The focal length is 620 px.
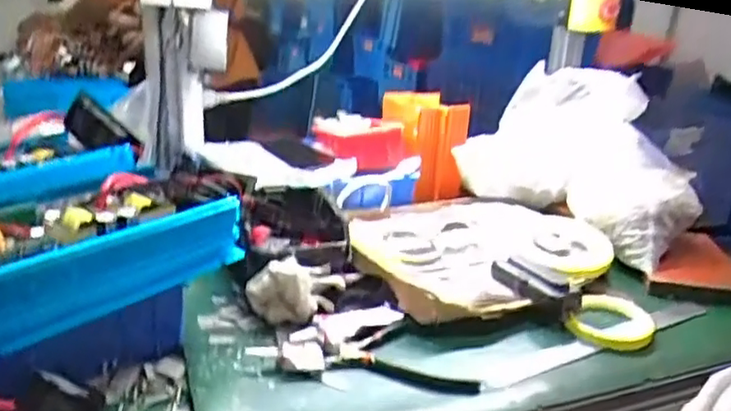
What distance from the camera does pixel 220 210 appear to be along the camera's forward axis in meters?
0.581

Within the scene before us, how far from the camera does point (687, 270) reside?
2.495 ft

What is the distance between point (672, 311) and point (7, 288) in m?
0.656

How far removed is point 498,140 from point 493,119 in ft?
6.440

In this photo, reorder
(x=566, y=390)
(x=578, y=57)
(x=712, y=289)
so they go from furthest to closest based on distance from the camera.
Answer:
(x=578, y=57) → (x=712, y=289) → (x=566, y=390)

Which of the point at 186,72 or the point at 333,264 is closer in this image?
the point at 333,264

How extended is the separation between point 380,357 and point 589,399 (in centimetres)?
19.5

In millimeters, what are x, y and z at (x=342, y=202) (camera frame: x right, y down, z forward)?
(-30, -4, 807)

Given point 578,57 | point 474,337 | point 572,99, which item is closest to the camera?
point 474,337

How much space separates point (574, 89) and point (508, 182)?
178 mm

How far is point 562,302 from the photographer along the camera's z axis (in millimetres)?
667

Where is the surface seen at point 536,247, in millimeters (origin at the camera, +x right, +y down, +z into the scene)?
(220, 54, 791)

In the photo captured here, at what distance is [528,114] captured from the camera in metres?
0.970

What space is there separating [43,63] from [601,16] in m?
1.308

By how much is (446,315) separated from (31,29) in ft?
4.891

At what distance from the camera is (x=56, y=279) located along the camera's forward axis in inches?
17.99

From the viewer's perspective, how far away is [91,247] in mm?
475

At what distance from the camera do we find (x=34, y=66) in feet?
5.086

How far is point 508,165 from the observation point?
99.3cm

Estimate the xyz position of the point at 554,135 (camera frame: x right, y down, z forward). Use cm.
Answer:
(30.6, -11.3, 99.6)

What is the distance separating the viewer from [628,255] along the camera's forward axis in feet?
2.516
